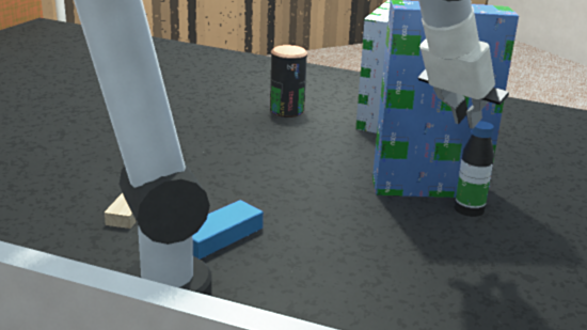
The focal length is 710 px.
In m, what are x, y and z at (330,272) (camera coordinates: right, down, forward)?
(0.046, 0.134, 0.886)

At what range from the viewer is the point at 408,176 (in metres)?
1.060

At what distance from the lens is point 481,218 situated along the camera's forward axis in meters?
1.021

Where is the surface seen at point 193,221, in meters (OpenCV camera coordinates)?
(-0.103, 0.059, 0.750)

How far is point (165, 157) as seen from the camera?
721 millimetres

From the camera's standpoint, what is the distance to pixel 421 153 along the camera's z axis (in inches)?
41.04

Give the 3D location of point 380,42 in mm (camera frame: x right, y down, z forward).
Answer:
(150, -212, 1217)

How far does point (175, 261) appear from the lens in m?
0.776

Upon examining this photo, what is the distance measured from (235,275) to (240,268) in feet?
0.049

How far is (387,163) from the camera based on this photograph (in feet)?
3.446

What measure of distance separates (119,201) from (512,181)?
61.1 centimetres

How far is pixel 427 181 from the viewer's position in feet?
3.486

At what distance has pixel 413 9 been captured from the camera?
951mm

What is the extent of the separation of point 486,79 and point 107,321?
535 millimetres

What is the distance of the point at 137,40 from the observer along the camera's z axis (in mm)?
661
